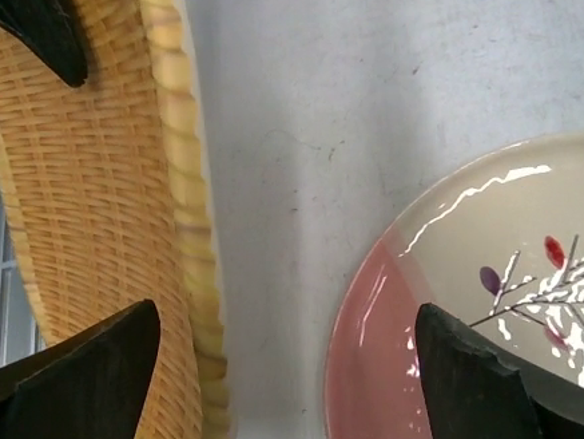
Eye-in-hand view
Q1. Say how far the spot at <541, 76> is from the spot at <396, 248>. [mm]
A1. Best guess: 102 millimetres.

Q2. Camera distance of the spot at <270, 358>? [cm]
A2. The spot at <270, 358> sits about 24.5 centimetres away.

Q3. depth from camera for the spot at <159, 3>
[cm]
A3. The spot at <159, 3> sits about 12.1 centimetres away.

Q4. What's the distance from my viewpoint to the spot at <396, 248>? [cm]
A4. Approximately 22.8 centimetres.

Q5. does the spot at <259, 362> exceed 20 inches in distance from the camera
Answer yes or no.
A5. no

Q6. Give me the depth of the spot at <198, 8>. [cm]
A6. Maybe 32.4 centimetres.

